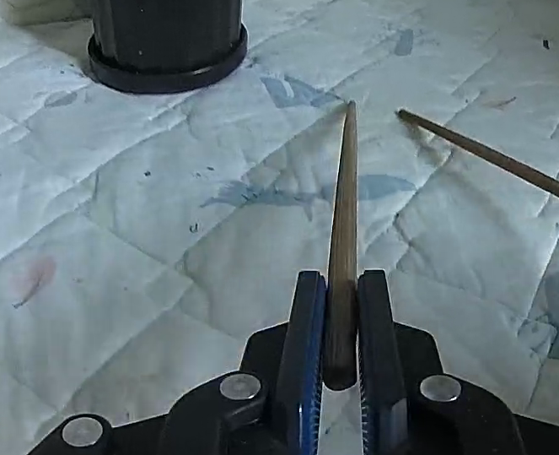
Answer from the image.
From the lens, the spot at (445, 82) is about 13.2 inches away.
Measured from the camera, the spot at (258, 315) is 8.0 inches away.
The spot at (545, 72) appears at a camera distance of 14.0 inches.
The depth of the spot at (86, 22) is 15.1 inches.
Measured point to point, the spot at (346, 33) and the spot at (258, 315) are 10.4 inches apart.
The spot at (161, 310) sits 8.0 inches from the camera.
